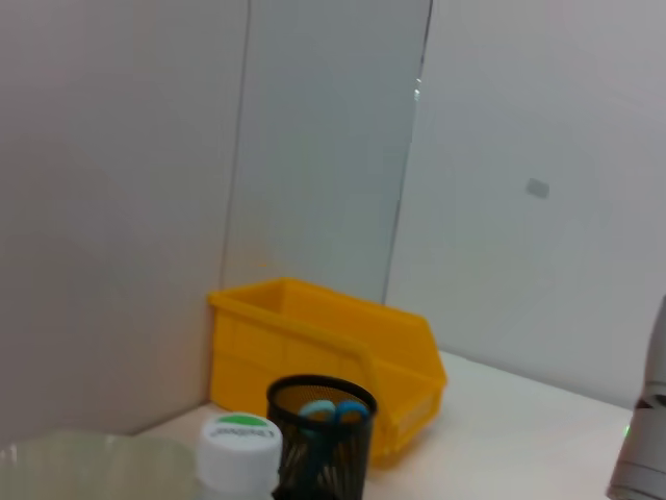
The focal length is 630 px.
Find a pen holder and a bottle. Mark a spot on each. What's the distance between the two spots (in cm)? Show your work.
Pen holder: at (323, 414), depth ≈ 44.0 cm
Bottle: at (239, 450), depth ≈ 22.8 cm
Gap across the image ≈ 5.0 cm
Depth gap = 44.0 − 22.8 = 21.2 cm
Total distance = √(gap across the image² + depth gap²) = √(5.0² + 21.2²) = 21.8 cm
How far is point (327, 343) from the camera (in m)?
0.569
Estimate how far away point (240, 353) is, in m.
0.628
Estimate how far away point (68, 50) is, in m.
0.448
